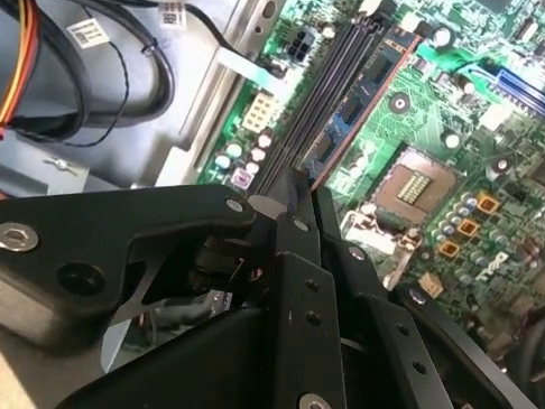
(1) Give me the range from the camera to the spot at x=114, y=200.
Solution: 91 mm
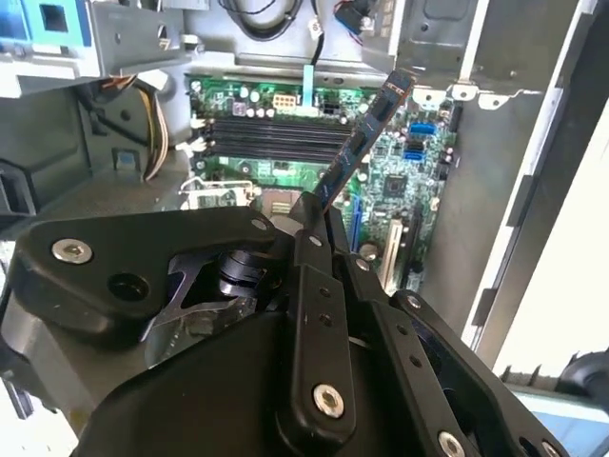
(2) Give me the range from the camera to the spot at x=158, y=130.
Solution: 352 mm
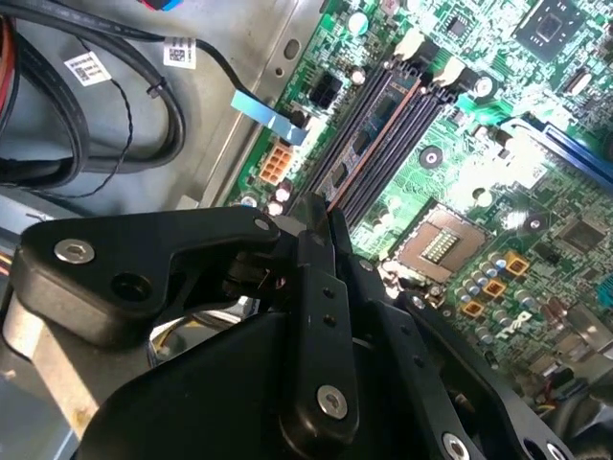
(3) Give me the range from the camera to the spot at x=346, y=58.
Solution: 169 mm
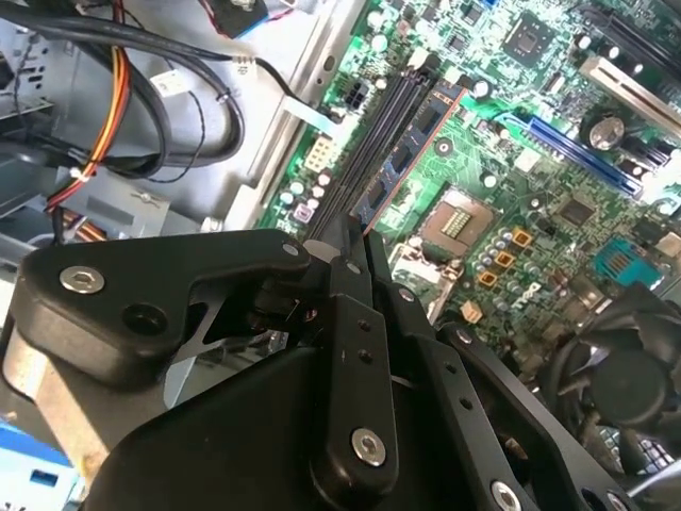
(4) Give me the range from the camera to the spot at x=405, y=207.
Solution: 279 mm
